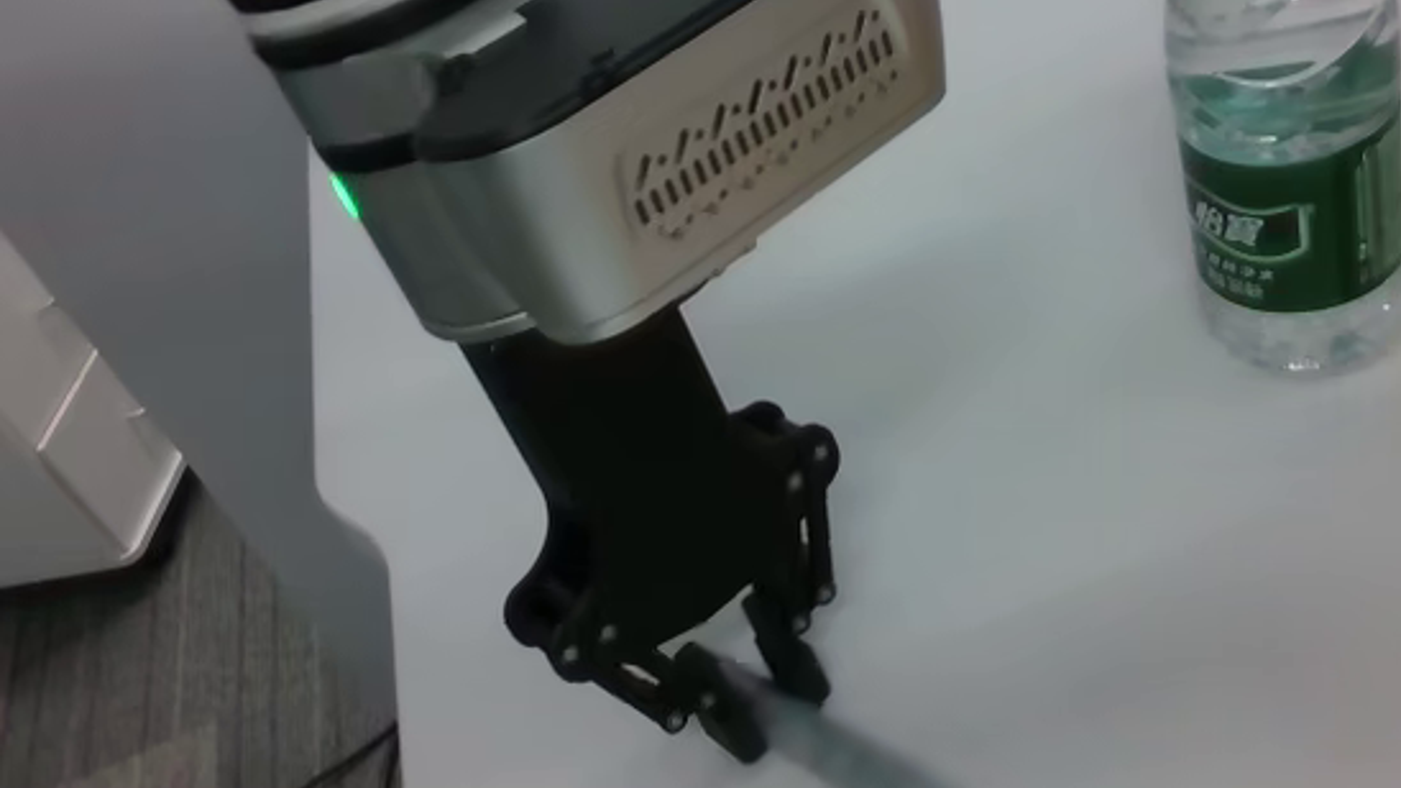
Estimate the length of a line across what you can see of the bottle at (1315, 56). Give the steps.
Physical size ~ 5.8 cm
Endpoints: (1167, 62), (1400, 53)
Size in the image = sqrt((1400 - 1167)**2 + (62 - 53)**2) = 233 px
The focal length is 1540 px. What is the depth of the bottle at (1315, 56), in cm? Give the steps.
Distance = focal length * physical size / size in the image = 1540 * 5.8 / 233 = 38.3 cm
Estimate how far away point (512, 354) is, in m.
0.33
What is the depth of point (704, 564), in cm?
37.3
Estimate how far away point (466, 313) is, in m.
0.32
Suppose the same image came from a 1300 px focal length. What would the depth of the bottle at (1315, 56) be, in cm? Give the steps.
Distance = focal length * physical size / size in the image = 1300 * 5.8 / 233 = 32.4 cm
